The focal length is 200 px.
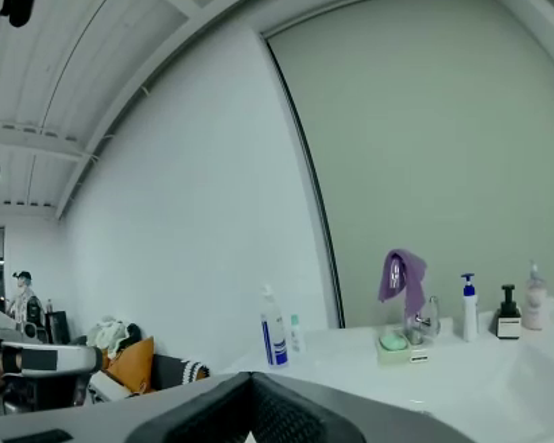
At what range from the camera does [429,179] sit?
720 millimetres

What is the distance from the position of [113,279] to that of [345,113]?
6.340 feet

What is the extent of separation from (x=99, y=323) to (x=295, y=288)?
1.68 m

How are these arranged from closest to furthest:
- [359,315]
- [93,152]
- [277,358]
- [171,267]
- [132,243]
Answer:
[277,358] → [359,315] → [171,267] → [132,243] → [93,152]

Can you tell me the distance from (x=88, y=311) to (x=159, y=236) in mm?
1817

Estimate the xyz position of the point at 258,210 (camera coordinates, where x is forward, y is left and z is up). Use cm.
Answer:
(81.2, 7.4, 4.4)

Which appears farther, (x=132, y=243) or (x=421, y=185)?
(x=132, y=243)

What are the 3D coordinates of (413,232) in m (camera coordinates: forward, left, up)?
(0.713, -0.513, -0.018)

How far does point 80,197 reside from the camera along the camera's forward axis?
206.4cm

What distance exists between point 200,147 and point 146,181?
1.736 ft

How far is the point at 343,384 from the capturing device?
14.52 inches

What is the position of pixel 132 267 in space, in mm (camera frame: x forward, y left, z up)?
(1194, 1006, -274)

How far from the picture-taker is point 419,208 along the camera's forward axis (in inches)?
28.27

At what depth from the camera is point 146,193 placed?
4.020ft

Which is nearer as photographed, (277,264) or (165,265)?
(277,264)

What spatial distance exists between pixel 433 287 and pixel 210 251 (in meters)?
0.93

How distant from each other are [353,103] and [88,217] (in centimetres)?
263.8

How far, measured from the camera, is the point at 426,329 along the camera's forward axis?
16.19 inches

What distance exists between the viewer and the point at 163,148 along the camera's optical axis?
1.21 metres

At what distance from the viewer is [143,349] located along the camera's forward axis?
88.9 centimetres

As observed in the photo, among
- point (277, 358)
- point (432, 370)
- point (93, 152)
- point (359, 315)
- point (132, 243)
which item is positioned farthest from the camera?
point (93, 152)

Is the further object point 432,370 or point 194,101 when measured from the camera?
point 194,101

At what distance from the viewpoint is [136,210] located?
1253mm
